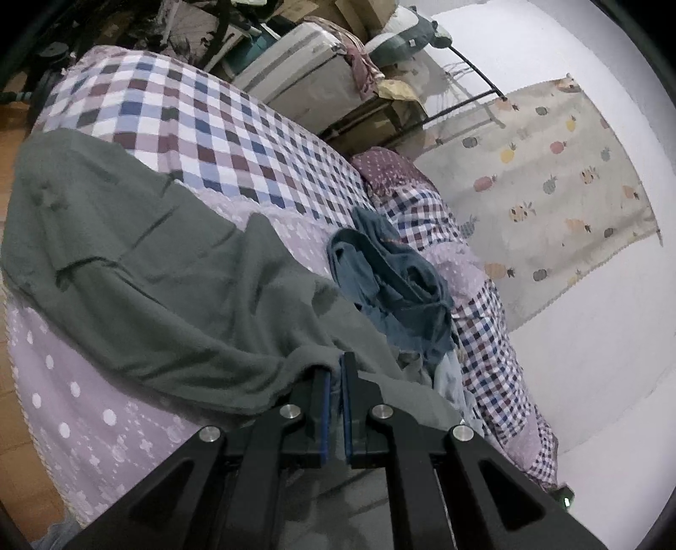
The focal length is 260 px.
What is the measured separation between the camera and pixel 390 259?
0.47 meters

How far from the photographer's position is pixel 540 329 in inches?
41.98

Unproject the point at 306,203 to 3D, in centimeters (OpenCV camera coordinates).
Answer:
(-3.8, -13.2, 36.3)

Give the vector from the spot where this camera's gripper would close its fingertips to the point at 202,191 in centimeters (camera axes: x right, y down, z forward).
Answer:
(-11.3, -12.4, 6.3)

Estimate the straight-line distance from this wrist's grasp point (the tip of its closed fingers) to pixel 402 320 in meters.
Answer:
0.34

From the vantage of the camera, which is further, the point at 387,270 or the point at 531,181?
the point at 531,181

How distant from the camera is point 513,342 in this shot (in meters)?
1.14

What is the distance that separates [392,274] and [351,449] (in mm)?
382

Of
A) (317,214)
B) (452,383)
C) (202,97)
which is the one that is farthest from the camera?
(452,383)

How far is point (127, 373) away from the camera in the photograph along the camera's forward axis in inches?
3.83

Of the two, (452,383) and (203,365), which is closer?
(203,365)

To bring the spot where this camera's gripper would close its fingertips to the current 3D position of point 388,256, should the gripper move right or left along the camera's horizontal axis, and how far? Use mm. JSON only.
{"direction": "right", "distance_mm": 105}

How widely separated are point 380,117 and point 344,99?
24.7cm

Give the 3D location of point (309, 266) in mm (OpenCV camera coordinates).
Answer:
(-25, -30, 286)

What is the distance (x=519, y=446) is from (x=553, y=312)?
734 mm

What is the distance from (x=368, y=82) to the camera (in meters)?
0.79

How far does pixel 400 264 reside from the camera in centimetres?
45.0

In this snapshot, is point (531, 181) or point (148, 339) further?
point (531, 181)

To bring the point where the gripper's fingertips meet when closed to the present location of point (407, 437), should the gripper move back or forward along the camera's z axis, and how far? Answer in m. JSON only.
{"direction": "back", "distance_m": 0.067}

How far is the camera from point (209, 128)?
23.1cm

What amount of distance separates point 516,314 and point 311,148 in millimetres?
1271

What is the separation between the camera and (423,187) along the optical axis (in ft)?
2.77

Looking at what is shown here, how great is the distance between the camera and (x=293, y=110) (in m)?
0.85

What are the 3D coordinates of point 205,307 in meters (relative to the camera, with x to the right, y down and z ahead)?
(-0.076, 0.008, 0.143)

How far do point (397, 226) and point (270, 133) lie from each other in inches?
22.24

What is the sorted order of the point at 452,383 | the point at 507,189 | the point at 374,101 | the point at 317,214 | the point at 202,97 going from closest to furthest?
the point at 202,97
the point at 317,214
the point at 452,383
the point at 374,101
the point at 507,189

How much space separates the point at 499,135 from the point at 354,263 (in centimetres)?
140.5
